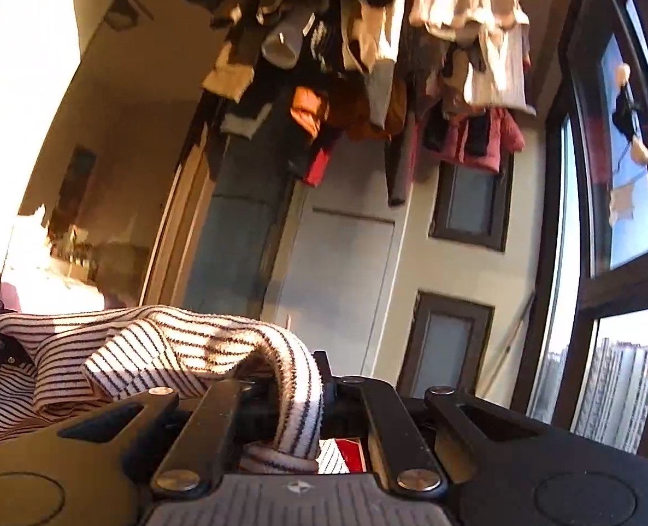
estimated depth of pixel (274, 179): 232 centimetres
far object pixel (146, 131) vs pixel (565, 255): Pixel (565, 255)
pixel (587, 37) z distance from camera: 120 centimetres
lens-to-pixel (592, 151) distance: 127 centimetres
pixel (87, 35) / pixel (587, 37) distance: 173 centimetres
